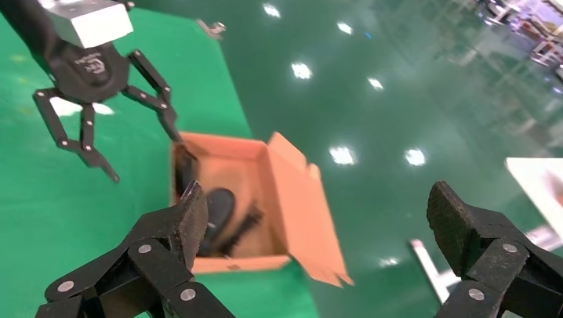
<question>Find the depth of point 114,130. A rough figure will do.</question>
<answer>About 64 centimeters</answer>
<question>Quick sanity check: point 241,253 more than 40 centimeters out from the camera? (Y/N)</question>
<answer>Y</answer>
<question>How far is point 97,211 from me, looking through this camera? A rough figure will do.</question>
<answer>About 53 centimeters</answer>
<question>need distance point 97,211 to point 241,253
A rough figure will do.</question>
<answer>About 23 centimeters</answer>
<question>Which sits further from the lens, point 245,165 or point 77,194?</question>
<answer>Point 245,165</answer>
